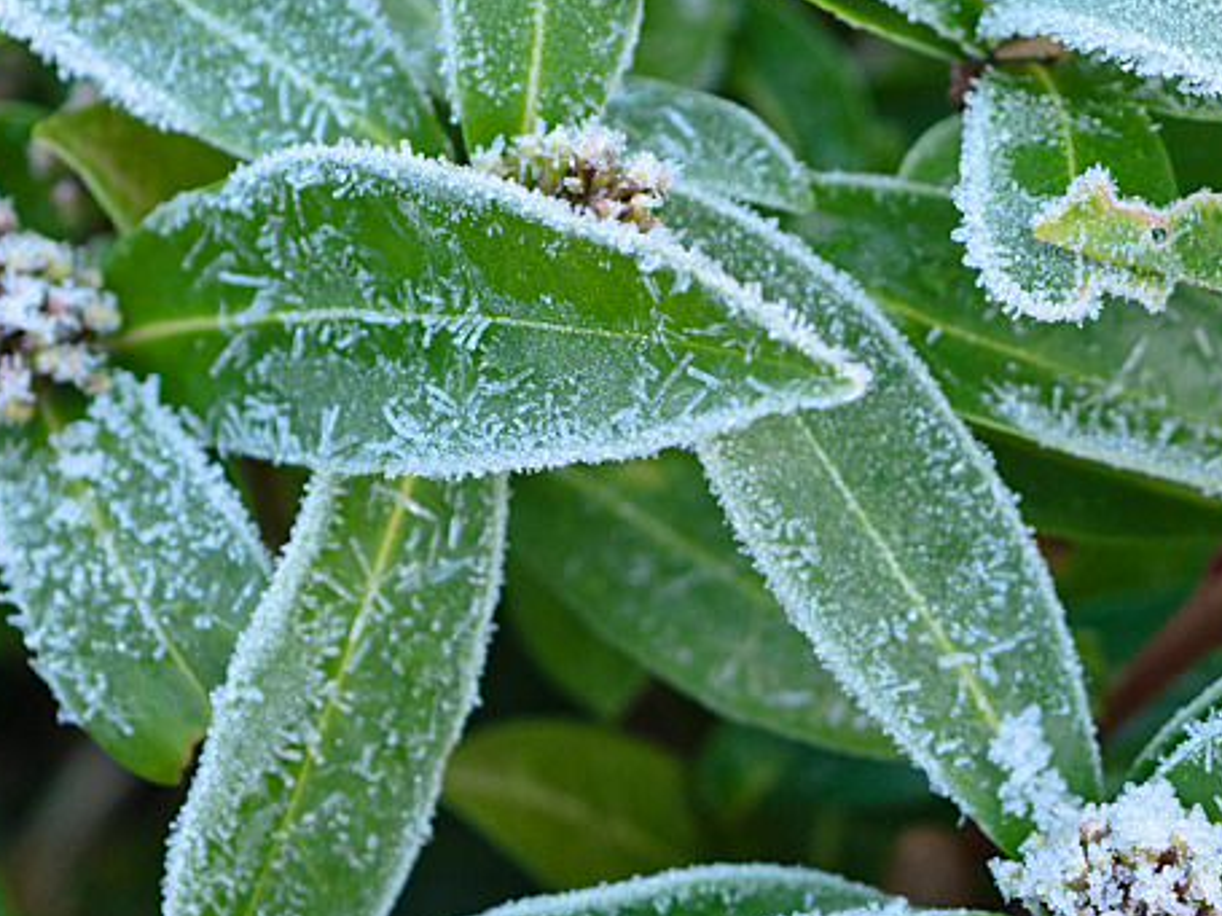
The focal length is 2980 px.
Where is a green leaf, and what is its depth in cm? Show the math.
Location: (409, 307)
Opposite edges: (111, 286), (860, 374)
Apparent span = √((860 - 111)² + (374 - 286)²) = 754 px
True span ≈ 7.9 cm
Distance from the camera = focal length · true span / apparent span = 2980 · 7.9 / 754 = 31.2 cm
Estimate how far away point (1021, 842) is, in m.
0.329
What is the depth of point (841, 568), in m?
0.324
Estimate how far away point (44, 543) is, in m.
0.343
